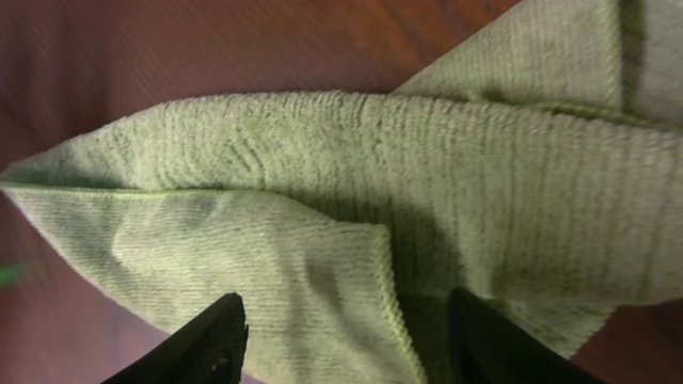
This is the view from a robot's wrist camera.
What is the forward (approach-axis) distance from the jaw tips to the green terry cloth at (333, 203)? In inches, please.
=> 1.8 inches.
